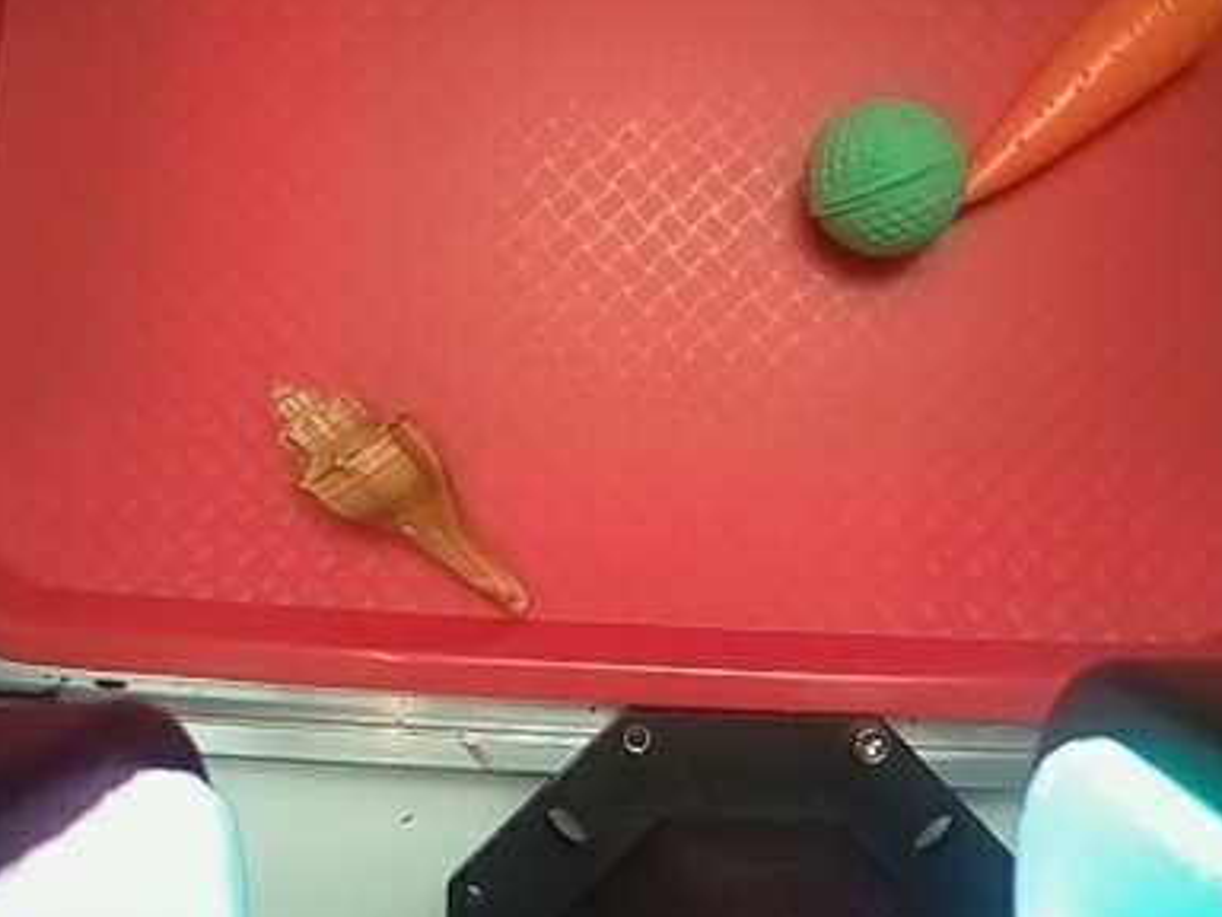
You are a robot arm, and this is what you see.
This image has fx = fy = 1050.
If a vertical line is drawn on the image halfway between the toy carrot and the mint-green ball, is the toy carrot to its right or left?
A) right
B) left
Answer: A) right
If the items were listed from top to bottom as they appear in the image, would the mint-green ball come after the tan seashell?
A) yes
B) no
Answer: B) no
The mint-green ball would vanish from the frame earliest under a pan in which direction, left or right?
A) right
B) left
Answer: B) left
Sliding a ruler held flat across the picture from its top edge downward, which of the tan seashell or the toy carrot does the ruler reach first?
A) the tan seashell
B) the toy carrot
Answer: B) the toy carrot
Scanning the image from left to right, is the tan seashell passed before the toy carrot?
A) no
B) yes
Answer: B) yes
